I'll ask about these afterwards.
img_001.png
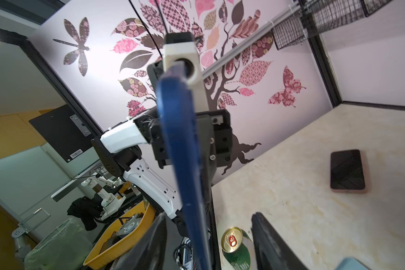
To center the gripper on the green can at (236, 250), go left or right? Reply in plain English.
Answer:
The answer is right.
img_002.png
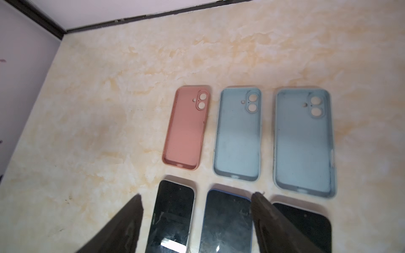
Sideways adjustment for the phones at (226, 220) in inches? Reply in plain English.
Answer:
Approximately 1.7 inches right.
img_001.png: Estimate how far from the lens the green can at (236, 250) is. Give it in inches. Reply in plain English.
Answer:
12.5 inches from the camera.
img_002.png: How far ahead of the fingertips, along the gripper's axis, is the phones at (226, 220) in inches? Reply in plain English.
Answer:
Approximately 2.6 inches.
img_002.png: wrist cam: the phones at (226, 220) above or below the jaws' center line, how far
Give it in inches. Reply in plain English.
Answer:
Jog 5.2 inches down.
